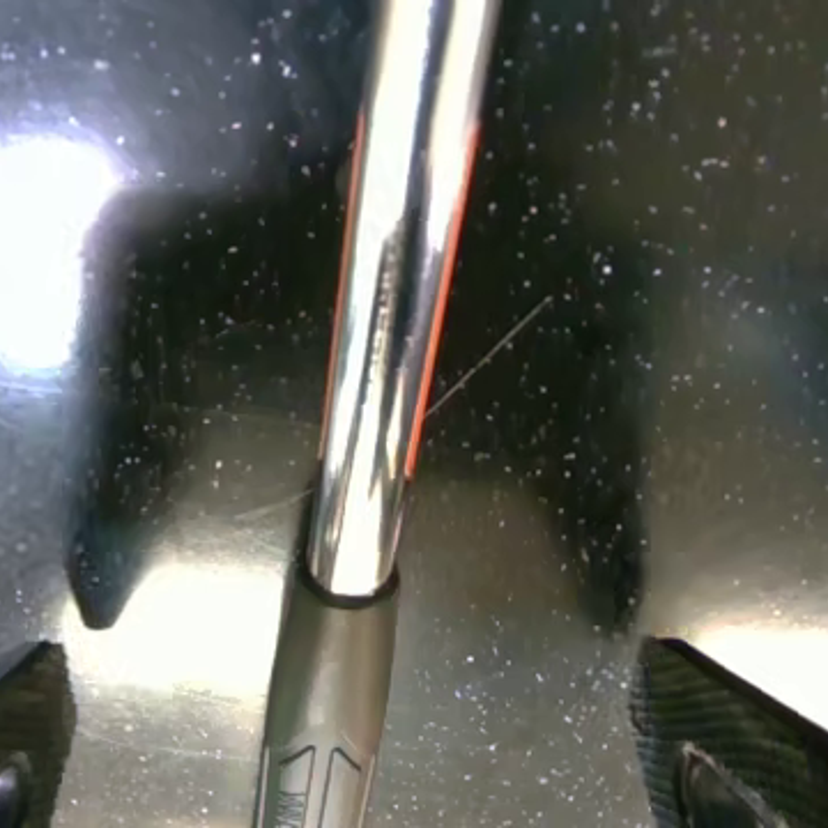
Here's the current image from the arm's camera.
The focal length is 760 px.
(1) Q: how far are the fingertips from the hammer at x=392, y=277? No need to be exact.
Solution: It's 5 cm.
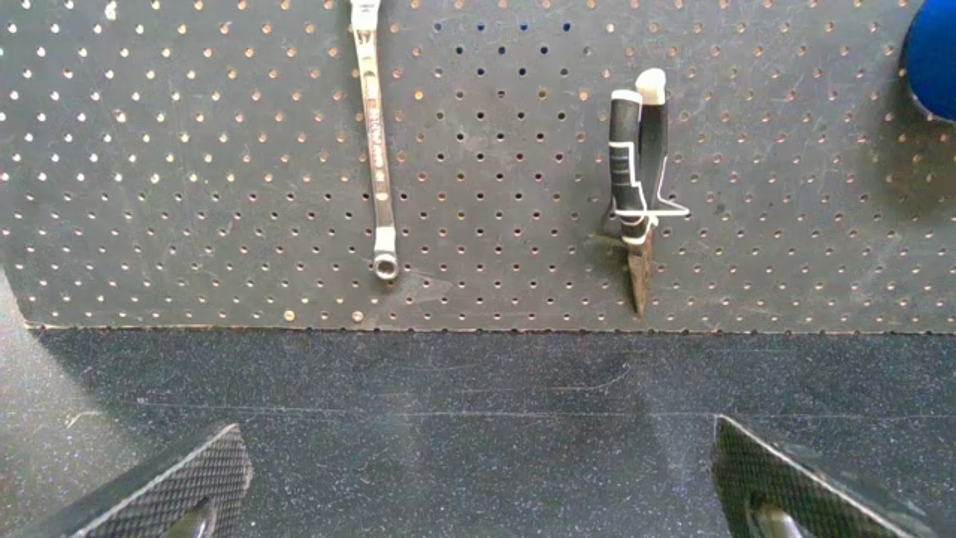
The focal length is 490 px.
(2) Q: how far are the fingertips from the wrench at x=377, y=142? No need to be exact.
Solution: It's 25 cm.
